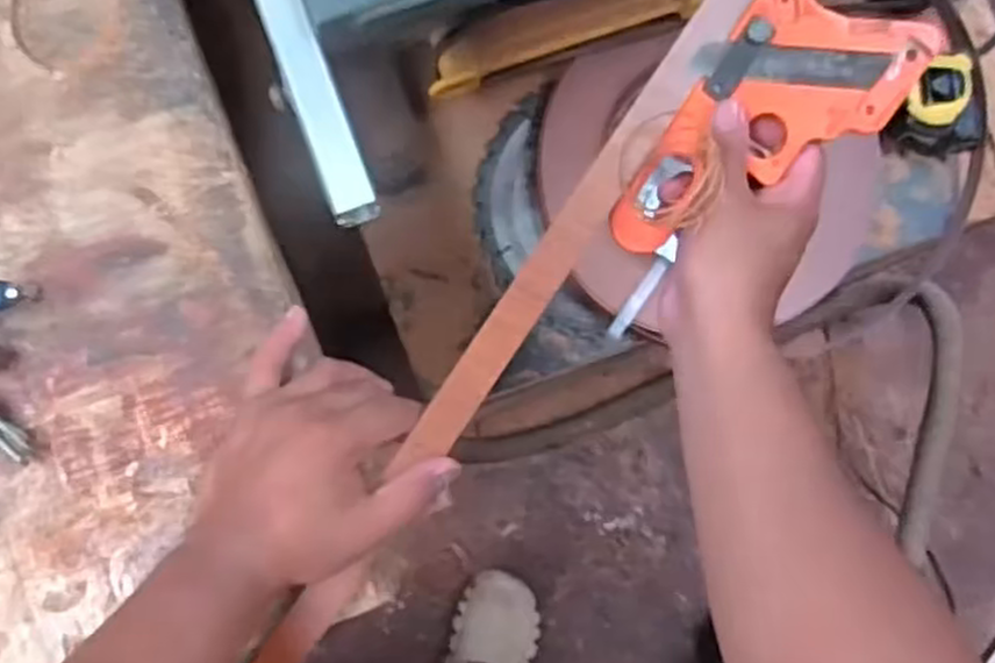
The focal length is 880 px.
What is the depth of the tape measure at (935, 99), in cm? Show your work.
Opposite edges: (943, 53), (943, 158)
Physical size ≈ 9.4 cm
Size in the image = 158 − 53 = 105 px
Depth = focal length × physical size ÷ size in the image = 880 × 9.4 ÷ 105 = 78.8 cm
